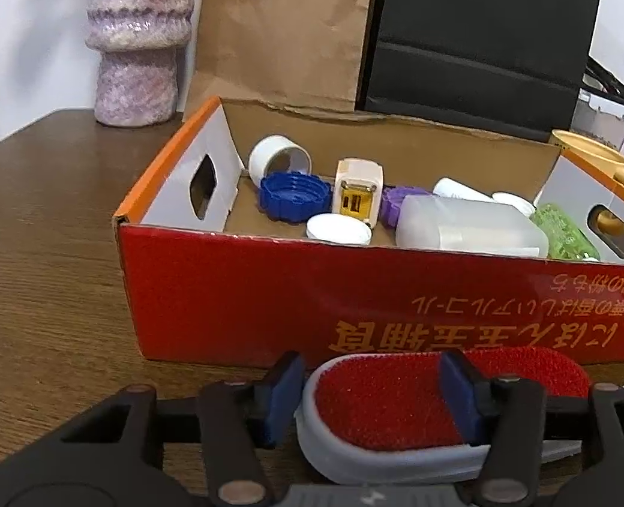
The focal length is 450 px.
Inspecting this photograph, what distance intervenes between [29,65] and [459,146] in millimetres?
643

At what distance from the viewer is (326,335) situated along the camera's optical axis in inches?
7.42

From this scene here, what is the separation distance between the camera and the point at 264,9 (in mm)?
472

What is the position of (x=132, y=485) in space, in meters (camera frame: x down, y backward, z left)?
(0.036, -0.060, 0.029)

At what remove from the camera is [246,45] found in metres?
0.492

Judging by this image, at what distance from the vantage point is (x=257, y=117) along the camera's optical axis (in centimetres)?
36.6

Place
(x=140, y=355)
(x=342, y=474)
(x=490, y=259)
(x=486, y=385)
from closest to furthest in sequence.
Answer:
(x=486, y=385), (x=342, y=474), (x=490, y=259), (x=140, y=355)

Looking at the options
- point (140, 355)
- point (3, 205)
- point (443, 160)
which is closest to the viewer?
point (140, 355)

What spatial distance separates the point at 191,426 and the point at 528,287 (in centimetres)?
15.1

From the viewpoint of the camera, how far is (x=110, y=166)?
15.45 inches

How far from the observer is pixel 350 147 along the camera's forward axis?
0.380 metres

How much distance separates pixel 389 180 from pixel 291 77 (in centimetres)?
19.6

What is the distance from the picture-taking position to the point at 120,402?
9.1cm

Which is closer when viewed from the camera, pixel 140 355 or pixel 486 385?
pixel 486 385

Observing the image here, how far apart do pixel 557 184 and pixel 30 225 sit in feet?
1.512

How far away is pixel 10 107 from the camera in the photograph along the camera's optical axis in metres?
0.589

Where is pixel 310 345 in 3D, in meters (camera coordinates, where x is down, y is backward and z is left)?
(0.040, -0.192, 0.001)

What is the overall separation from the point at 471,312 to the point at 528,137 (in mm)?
390

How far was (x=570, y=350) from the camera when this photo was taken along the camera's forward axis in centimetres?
20.6

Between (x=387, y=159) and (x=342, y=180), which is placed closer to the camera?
(x=342, y=180)

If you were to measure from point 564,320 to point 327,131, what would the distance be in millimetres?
253

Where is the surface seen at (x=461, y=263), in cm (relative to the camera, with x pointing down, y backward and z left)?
(0.4, -17.1, -5.9)

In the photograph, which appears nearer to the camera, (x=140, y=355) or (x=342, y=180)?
(x=140, y=355)
